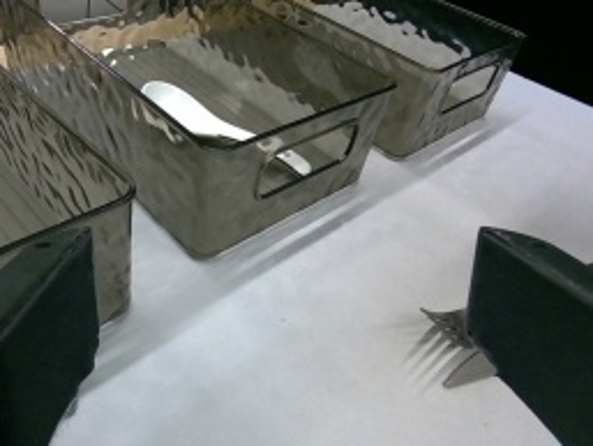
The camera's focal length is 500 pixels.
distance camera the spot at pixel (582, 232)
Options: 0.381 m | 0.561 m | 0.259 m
0.381 m
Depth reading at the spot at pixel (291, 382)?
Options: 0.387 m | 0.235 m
0.235 m
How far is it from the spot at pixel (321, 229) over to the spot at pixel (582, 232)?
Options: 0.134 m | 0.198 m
0.198 m
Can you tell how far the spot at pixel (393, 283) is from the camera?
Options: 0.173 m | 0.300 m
0.300 m
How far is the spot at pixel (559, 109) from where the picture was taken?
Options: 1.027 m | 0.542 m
0.542 m
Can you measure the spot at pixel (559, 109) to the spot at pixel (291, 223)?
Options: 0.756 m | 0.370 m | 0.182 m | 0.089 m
0.370 m
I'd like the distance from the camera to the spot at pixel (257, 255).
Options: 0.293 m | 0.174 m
0.293 m
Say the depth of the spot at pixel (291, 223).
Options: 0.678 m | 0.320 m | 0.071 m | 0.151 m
0.320 m
